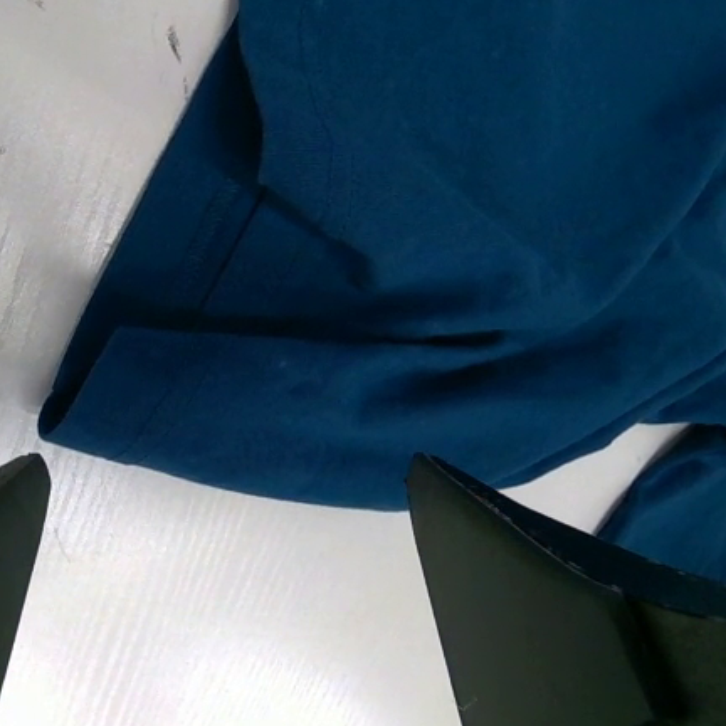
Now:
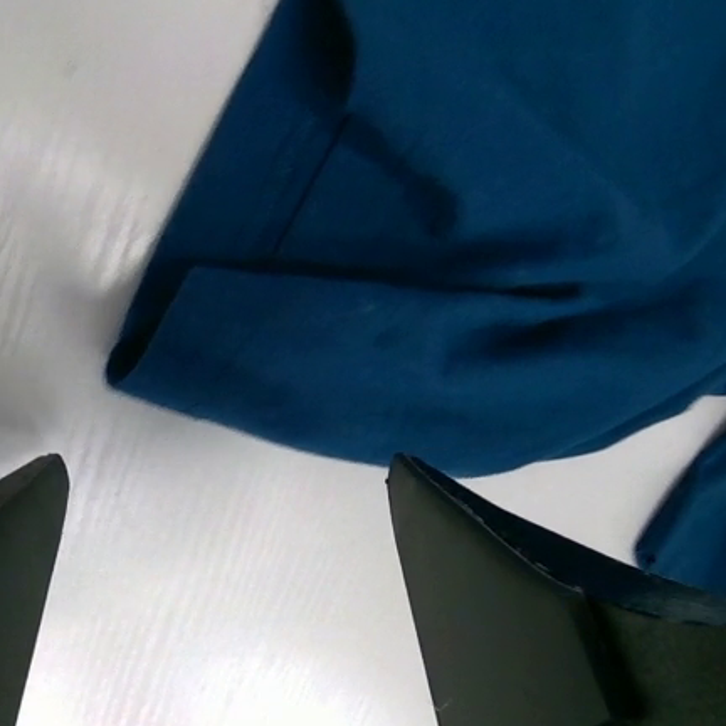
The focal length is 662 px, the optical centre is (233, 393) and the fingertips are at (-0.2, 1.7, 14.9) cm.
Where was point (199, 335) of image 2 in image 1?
[122, 390]
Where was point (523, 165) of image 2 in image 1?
[434, 228]
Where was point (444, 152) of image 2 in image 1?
[352, 221]
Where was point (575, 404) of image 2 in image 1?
[494, 443]
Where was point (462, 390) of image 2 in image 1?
[381, 434]
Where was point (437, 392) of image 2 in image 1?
[355, 436]
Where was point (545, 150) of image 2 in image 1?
[454, 214]
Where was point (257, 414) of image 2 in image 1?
[182, 459]
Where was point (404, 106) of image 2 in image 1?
[315, 179]
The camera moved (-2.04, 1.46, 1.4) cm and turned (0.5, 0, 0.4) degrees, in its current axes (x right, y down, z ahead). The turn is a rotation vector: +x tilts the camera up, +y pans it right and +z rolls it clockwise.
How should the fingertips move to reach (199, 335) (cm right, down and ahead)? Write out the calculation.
Same point in image 1: (122, 390)
Lens distortion: small
Without the rotation = (122, 390) rotated by (-0.5, 0, -0.4) degrees = (122, 397)
Parallax in x = 122 − 199 = -77 px
Pixels from centre = 122 − 233 = -111 px
Depth = (focal length × move right − pixels from centre × move ahead) ÷ parallax = (662 × (-2.04) − (-111) × 1.4) ÷ (-77) = (-1350.48 − (-155.4)) ÷ (-77) = -1195.08 ÷ (-77) = 15.5 cm
Right of the camera = (x − centre x) × depth ÷ focal length = (199 − 233) × 15.5 ÷ 662 = -0.8 cm
Down from the camera = (y − centre y) × depth ÷ focal length = (335 − 393) × 15.5 ÷ 662 = -1.4 cm
From the fingertips = (right, down, depth) − fingertips = (-0.8, -1.4, 15.5) − (-0.2, 1.7, 14.9) = (-0.6, -3.1, 0.6) cm
Would closing now pinch that exact spot? no
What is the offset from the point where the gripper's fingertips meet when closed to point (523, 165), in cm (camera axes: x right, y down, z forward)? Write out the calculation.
Same point in image 1: (434, 228)
Lens distortion: small
Without the rotation = (434, 228) rotated by (-0.5, 0, -0.4) degrees = (432, 233)
Parallax in x = 432 − 523 = -91 px
Pixels from centre = 432 − 233 = 199 px
Depth = (focal length × move right − pixels from centre × move ahead) ÷ parallax = (662 × (-2.04) − 199 × 1.4) ÷ (-91) = (-1350.48 − 278.6) ÷ (-91) = -1629.08 ÷ (-91) = 17.9 cm
Right of the camera = (x − centre x) × depth ÷ focal length = (523 − 233) × 17.9 ÷ 662 = 7.8 cm
Down from the camera = (y − centre y) × depth ÷ focal length = (165 − 393) × 17.9 ÷ 662 = -6.2 cm
From the fingertips = (right, down, depth) − fingertips = (7.8, -6.2, 17.9) − (-0.2, 1.7, 14.9) = (8.0, -7.9, 3.0) cm
Would closing now pinch that exact spot? no
